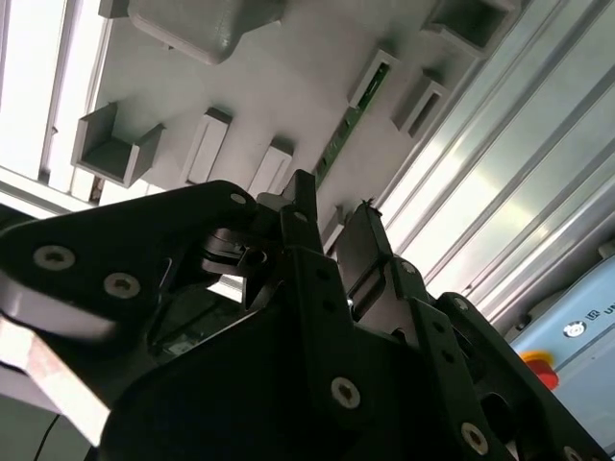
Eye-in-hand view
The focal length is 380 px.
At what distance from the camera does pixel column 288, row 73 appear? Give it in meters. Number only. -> 0.241
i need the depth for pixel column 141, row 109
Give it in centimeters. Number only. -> 25.7
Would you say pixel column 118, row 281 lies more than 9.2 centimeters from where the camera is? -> nope
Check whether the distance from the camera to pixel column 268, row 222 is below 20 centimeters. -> yep
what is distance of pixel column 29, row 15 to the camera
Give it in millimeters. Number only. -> 235
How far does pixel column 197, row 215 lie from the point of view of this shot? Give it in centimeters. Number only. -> 9.4
